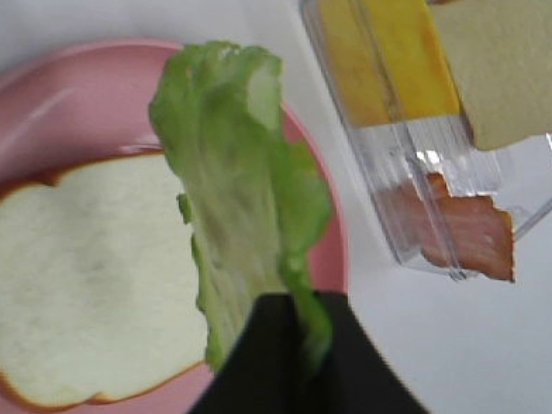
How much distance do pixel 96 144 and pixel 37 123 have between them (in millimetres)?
28

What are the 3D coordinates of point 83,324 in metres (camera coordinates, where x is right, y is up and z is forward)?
(-0.077, -0.047, 0.287)

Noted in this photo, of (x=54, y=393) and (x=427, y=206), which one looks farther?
(x=427, y=206)

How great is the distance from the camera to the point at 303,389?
0.344 ft

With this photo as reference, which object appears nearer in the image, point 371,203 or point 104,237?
point 104,237

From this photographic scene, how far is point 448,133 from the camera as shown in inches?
18.10

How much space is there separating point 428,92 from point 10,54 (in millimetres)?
196

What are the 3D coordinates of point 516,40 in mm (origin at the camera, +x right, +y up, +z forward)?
(147, 102, 416)

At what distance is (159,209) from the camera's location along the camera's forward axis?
0.302 metres

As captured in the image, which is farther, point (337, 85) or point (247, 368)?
point (337, 85)

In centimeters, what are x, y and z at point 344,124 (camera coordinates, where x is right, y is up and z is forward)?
(4.0, 4.9, 40.8)

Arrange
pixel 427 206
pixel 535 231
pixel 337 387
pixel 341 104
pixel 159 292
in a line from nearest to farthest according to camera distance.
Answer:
pixel 337 387 < pixel 159 292 < pixel 427 206 < pixel 341 104 < pixel 535 231

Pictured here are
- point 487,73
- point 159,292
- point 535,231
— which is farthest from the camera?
point 535,231

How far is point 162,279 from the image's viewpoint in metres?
0.303

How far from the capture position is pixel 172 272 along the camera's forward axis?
0.305 metres

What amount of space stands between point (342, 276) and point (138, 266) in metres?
0.110

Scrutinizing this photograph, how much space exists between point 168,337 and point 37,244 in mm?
69

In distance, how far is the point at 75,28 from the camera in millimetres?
317

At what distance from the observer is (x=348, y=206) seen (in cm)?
40.9

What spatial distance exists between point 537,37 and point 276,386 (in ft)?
1.235

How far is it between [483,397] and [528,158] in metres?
0.165

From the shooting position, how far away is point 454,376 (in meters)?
0.454

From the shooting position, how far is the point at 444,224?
375mm
